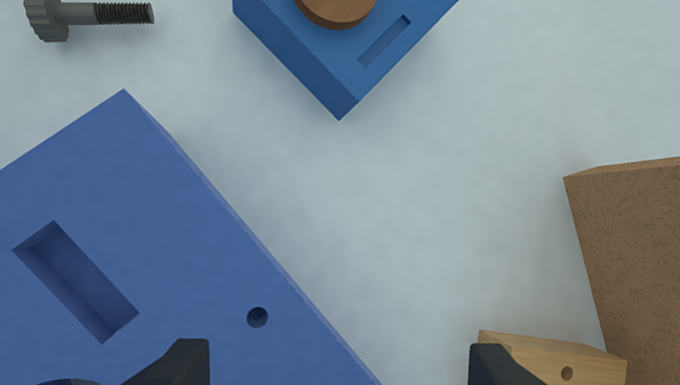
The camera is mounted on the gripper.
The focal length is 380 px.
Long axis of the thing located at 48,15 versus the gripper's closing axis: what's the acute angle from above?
8 deg

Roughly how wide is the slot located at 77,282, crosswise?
0.6 inches

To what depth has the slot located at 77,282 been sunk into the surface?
0.5 inches

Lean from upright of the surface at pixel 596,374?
90 deg

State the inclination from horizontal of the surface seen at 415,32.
0 deg

